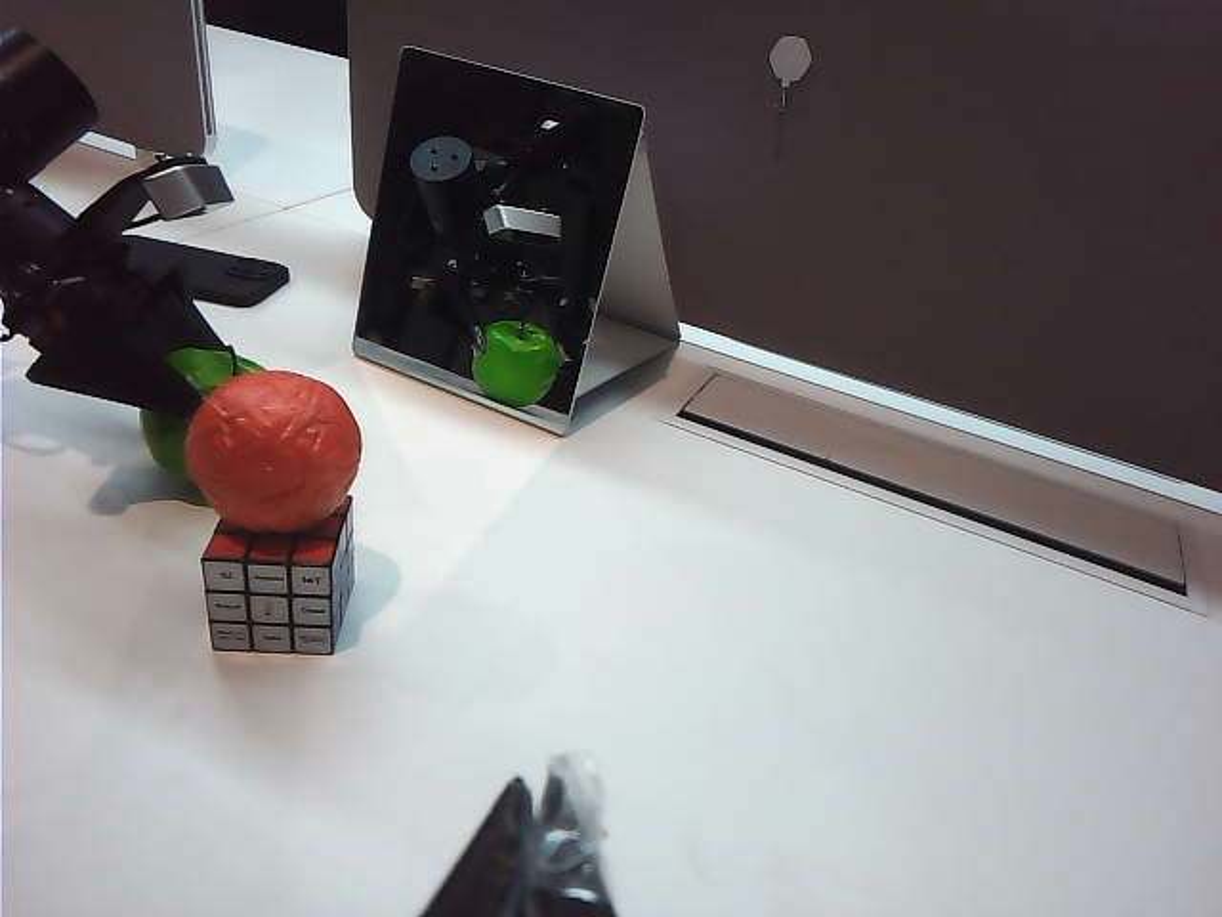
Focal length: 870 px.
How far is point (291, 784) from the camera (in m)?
0.370
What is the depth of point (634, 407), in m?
0.689
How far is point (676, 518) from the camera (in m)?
0.572
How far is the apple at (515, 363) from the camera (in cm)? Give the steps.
Physical size ~ 6.1 cm
Edges: (500, 399), (532, 326)
Apparent size = sqrt((532 - 500)**2 + (399 - 326)**2) = 80 px
Depth = focal length * physical size / apparent size = 870 * 6.1 / 80 = 66.3 cm
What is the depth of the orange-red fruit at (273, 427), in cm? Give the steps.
Physical size ~ 7.2 cm
Edges: (273, 371), (273, 530)
Apparent size = 530 - 371 = 159 px
Depth = focal length * physical size / apparent size = 870 * 7.2 / 159 = 39.4 cm
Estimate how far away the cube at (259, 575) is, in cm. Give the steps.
Physical size ~ 6.9 cm
Edges: (203, 575), (352, 575)
Apparent size = 352 - 203 = 149 px
Depth = focal length * physical size / apparent size = 870 * 6.9 / 149 = 40.3 cm
